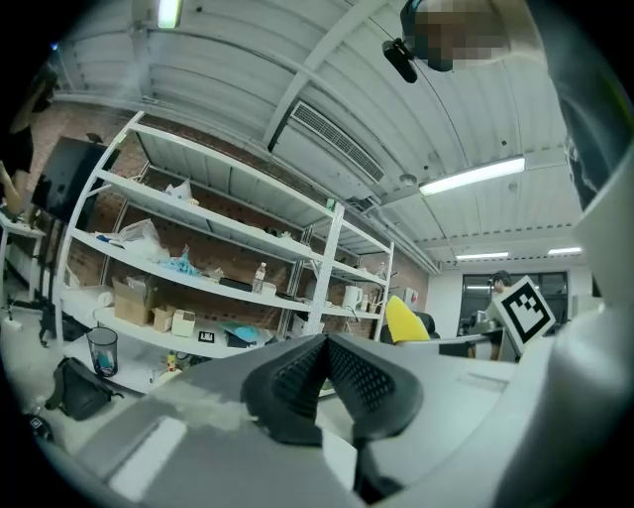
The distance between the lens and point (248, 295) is 87.1 cm.
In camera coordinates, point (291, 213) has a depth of 147.3 cm.
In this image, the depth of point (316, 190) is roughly 194.2 cm.
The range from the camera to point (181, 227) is 110.3 cm.
